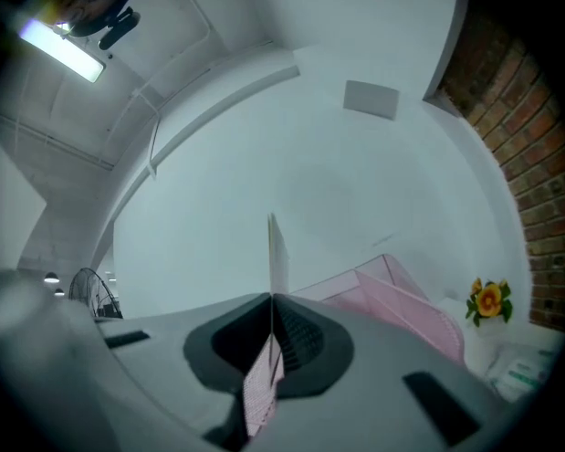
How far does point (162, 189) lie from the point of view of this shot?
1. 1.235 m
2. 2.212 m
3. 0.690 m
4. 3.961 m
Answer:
3
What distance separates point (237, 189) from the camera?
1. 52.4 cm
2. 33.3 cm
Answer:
1
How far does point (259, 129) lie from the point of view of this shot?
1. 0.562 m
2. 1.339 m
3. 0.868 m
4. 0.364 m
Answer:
1
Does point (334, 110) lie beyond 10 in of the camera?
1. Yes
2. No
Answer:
1
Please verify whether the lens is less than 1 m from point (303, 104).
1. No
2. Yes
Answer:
2
